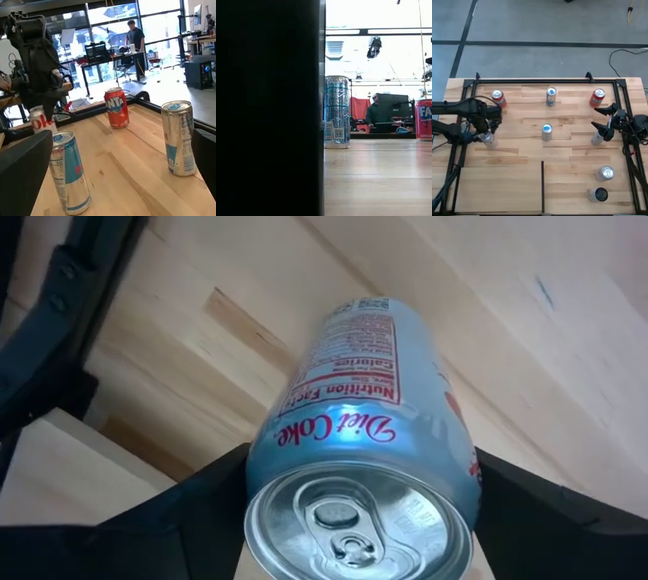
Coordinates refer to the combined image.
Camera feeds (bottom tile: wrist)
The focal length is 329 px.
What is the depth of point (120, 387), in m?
0.223
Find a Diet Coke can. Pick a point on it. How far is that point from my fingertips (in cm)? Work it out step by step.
Where the fingertips would meet: pixel (357, 458), depth ~ 11.0 cm
Diet Coke can: pixel (370, 459), depth ~ 7.3 cm
Forward = object depth - fingertip depth = 7.3 - 11.0 = -3.7 cm
Right of the fingertips ~ -0.1 cm
Down from the fingertips ~ -0.6 cm
Straight-line distance = sqrt(forward**2 + right**2 + down**2) = sqrt((-3.7)**2 + (-0.1)**2 + (-0.6)**2) = 3.7 cm
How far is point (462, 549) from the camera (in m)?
0.080
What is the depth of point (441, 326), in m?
0.170
